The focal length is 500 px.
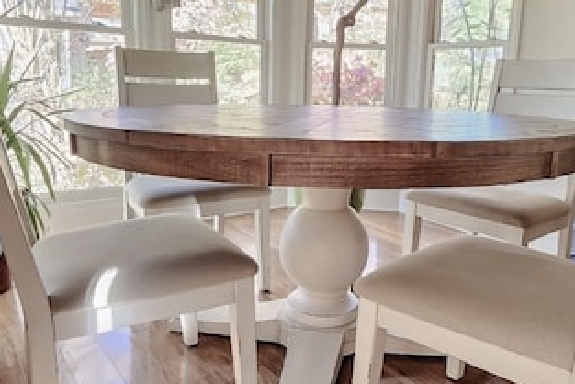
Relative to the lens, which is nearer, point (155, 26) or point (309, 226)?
point (309, 226)

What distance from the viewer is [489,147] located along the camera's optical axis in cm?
82

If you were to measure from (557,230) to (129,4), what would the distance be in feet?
6.06

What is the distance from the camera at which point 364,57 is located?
2723 millimetres

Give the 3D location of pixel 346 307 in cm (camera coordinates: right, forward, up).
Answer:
(19, 156, -35)

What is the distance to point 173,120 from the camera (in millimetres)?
1101

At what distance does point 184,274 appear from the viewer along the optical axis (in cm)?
105

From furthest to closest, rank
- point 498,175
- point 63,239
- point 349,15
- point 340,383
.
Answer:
point 349,15 > point 340,383 > point 63,239 > point 498,175

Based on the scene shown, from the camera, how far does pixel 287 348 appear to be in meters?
1.45

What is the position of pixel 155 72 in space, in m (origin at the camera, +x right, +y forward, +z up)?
(-0.50, 1.91, 0.46)

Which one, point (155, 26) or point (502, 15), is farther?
point (155, 26)

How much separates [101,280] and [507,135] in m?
0.82

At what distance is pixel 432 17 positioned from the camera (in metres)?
2.15

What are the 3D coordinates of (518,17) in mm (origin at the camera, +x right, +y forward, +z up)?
(944, 1962, 712)

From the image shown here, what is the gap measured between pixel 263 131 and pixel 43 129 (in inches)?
50.2

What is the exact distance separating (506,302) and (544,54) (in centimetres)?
184

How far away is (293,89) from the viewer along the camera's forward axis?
3.15 meters

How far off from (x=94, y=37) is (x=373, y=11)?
149 centimetres

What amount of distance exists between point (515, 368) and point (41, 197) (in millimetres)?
1560

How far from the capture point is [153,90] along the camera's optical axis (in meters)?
1.95

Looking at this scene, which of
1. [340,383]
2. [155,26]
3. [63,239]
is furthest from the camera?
[155,26]

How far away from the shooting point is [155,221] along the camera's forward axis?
51.7 inches

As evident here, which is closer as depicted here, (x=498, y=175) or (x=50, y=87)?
(x=498, y=175)
